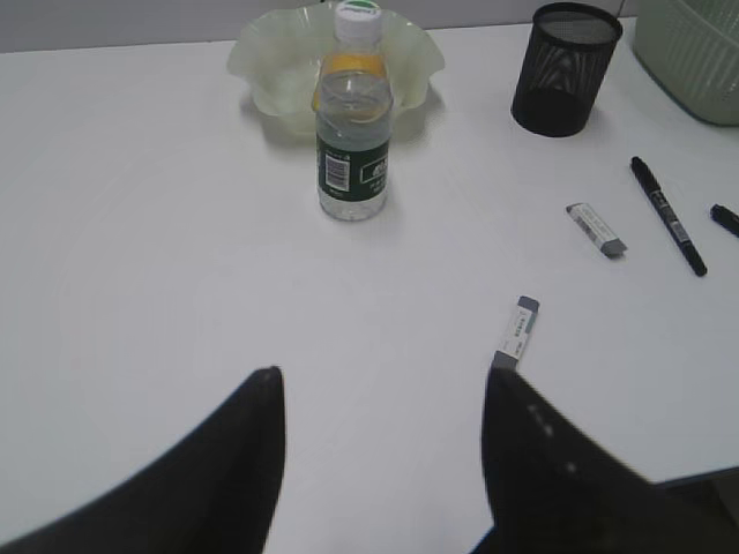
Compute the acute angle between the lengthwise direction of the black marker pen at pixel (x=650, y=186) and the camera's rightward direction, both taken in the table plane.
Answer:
85 deg.
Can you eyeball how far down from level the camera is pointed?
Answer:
51 deg.
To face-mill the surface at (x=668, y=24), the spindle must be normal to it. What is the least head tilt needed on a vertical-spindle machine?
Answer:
85 deg.
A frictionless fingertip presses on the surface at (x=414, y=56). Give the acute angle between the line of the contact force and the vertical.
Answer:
51 deg.
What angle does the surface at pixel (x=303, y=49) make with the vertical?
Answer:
32 deg.
